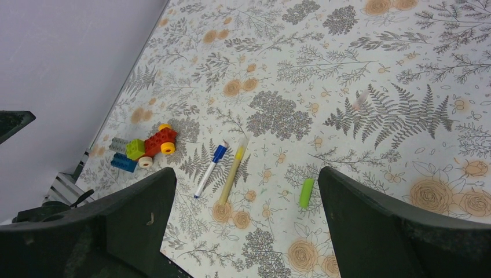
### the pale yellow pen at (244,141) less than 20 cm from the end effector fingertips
no

